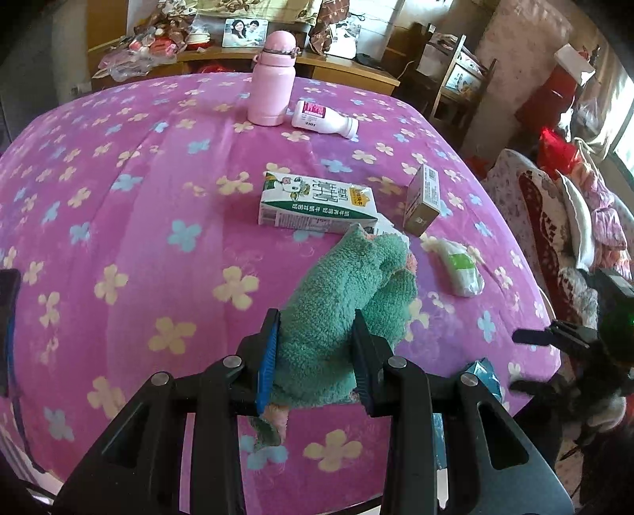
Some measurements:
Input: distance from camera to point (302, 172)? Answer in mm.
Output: 311 millimeters
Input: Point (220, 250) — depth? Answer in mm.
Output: 220 millimeters
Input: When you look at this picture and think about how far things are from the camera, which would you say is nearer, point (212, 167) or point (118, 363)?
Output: point (118, 363)
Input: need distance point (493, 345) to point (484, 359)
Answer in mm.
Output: 41 millimeters
